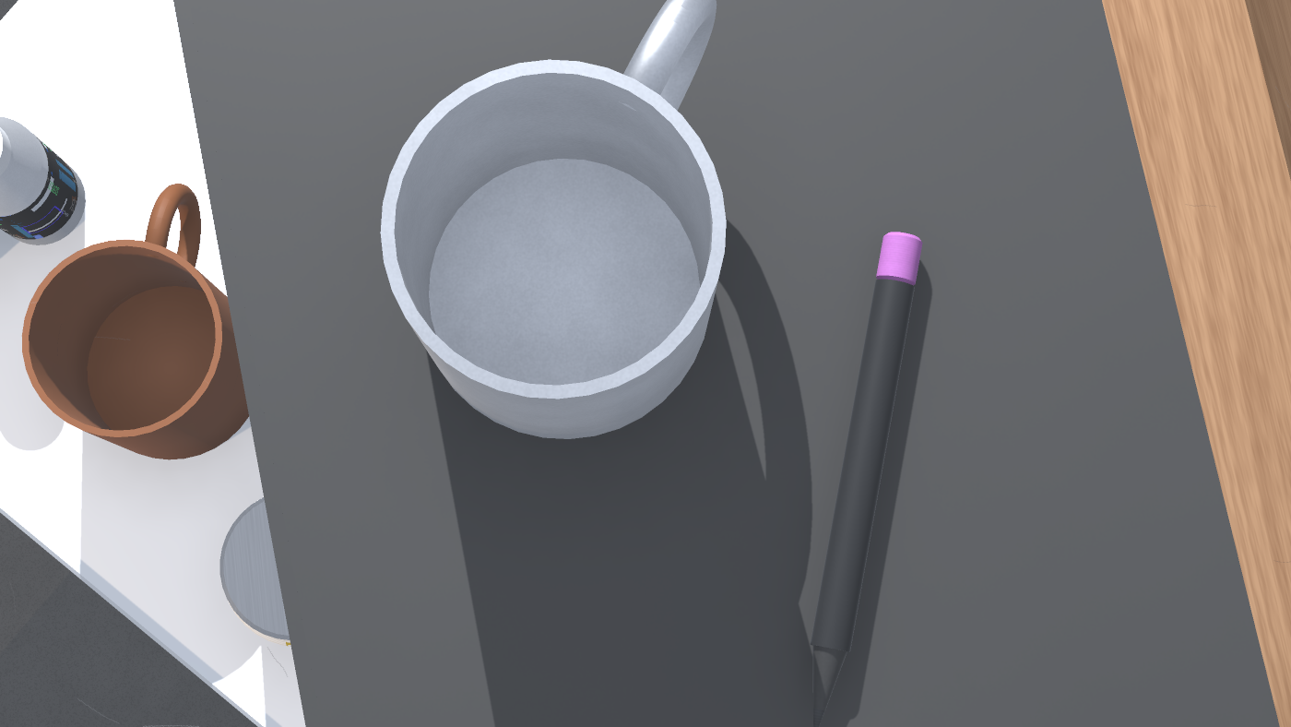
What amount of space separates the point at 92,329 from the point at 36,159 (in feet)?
0.322

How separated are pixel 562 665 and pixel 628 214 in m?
0.117

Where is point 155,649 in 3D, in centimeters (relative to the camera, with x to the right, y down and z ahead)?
(-45.5, 26.5, 194.8)

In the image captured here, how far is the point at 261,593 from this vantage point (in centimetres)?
91.0

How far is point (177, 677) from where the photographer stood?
1.945 meters

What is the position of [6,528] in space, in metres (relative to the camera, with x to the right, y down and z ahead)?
(-0.598, 0.154, 1.962)

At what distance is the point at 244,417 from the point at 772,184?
0.531 m

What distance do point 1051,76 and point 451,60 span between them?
159 millimetres

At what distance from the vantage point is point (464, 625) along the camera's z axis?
0.534m

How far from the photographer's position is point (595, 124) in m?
0.507

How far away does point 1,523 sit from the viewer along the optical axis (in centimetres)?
196.3

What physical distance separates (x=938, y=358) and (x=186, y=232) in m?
0.555

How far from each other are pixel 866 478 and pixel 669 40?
12.5cm

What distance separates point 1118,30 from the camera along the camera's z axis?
0.719 metres

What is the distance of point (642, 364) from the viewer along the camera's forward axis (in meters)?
0.457

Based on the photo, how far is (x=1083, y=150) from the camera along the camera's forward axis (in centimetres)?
55.2

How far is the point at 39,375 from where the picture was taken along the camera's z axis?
3.064ft

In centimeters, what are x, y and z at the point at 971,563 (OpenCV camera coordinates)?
(8.3, 5.1, 53.7)
